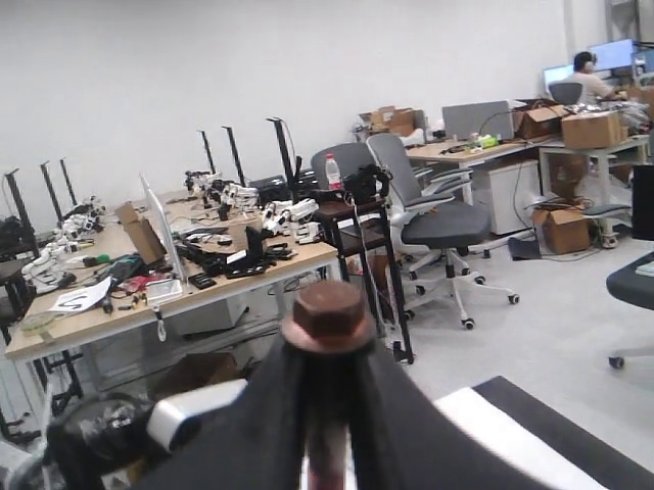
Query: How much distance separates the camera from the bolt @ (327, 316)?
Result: About 10 centimetres.
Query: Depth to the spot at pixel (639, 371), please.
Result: About 205 centimetres.
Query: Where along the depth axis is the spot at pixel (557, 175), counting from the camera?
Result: About 367 centimetres.
